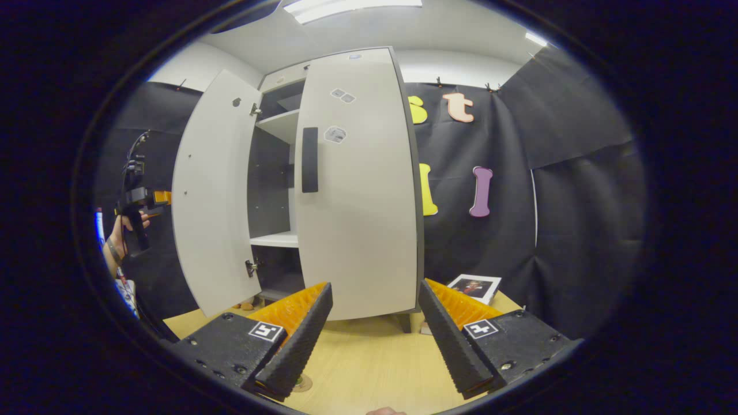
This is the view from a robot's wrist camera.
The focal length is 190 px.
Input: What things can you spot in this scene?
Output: I can see a pale cabinet, gripper jaws with black-and-white markers, colorful letters, dark fabric, a light wooden surface, a printed picture, and a hand holding a black device.
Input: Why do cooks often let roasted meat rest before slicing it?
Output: Resting helps the meat hold on to its juices when it is cut.
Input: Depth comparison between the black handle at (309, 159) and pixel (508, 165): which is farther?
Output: pixel (508, 165)
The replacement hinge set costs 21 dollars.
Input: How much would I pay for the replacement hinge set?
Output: The replacement hinge set costs 21 dollars.
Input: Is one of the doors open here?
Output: Yes, the door on the left is swung open.
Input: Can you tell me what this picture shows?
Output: A fisheye view past two gripper jaws shows a pale cabinet with one door open, standing in front of dark fabric with colorful letters on it.
